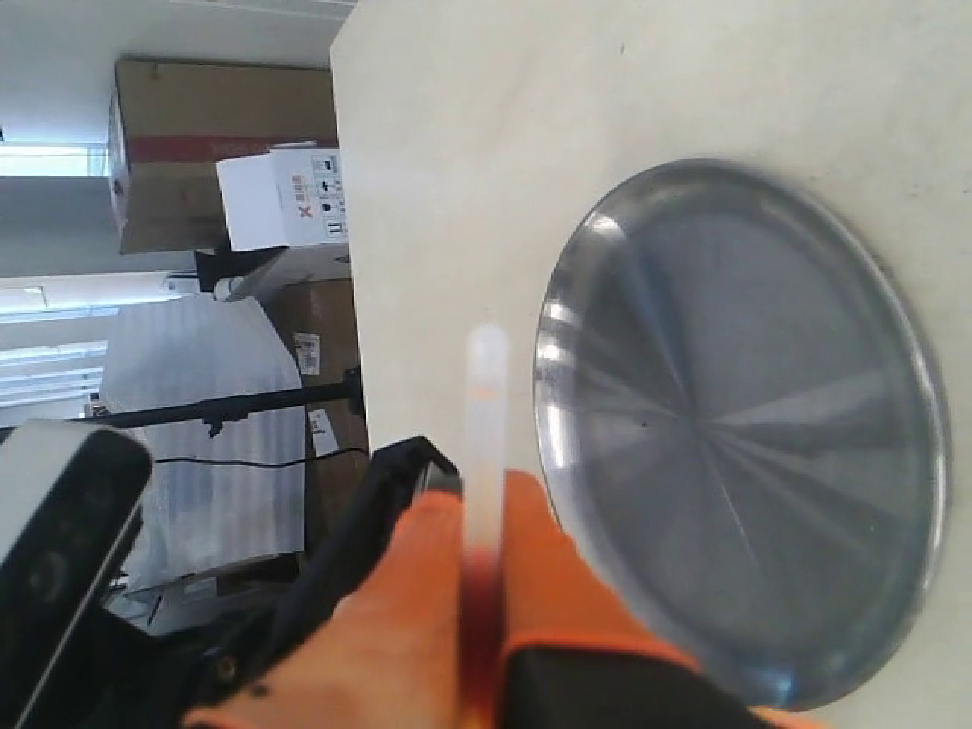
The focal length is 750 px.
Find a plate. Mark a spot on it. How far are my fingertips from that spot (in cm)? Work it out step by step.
Where the fingertips would meet: at (481, 532), depth ≈ 12.0 cm
Plate: at (744, 441), depth ≈ 35.4 cm
Ahead = object depth − fingertip depth = 35.4 − 12.0 = 23.4 cm
Right of the fingertips ≈ 12.3 cm
Down from the fingertips ≈ 1.9 cm
Total distance = √(ahead² + right² + down²) = √(23.4² + 12.3² + 1.9²) = 26.5 cm
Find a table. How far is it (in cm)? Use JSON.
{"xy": [456, 167], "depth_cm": 60.1}
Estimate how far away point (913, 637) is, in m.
0.286
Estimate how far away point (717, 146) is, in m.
0.355
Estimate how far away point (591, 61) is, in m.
0.436
